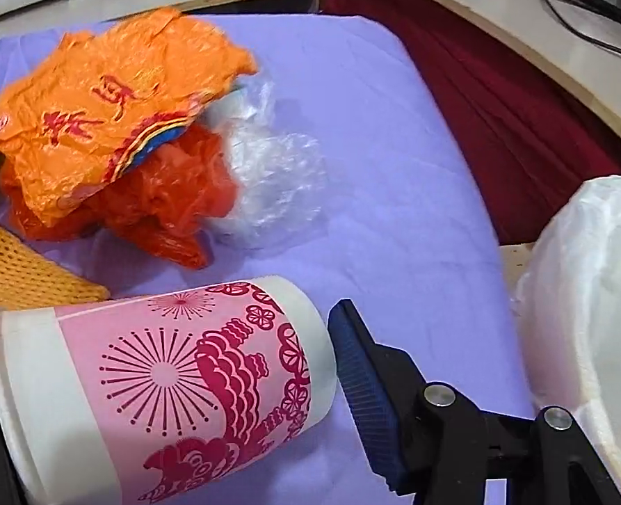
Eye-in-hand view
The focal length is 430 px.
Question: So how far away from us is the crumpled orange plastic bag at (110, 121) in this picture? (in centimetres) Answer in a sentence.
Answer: The estimated depth of the crumpled orange plastic bag at (110, 121) from the camera is 17 cm.

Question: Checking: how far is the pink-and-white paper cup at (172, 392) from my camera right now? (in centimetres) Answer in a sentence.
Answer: The z-distance from the camera to the pink-and-white paper cup at (172, 392) is 8 cm.

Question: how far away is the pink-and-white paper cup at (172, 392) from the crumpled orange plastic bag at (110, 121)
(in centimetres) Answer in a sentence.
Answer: A straight line from the crumpled orange plastic bag at (110, 121) to the pink-and-white paper cup at (172, 392) would be 14 cm long.

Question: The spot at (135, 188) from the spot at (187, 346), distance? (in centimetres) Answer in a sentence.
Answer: The spot at (135, 188) and the spot at (187, 346) sit about 12 cm from each other.

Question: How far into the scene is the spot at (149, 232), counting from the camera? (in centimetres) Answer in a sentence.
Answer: The spot at (149, 232) is at a depth of 22 cm.

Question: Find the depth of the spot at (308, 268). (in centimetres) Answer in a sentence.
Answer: The distance from the camera to the spot at (308, 268) is 25 cm.

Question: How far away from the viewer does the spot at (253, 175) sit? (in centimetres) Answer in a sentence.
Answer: The picture puts the spot at (253, 175) at a depth of 21 cm.

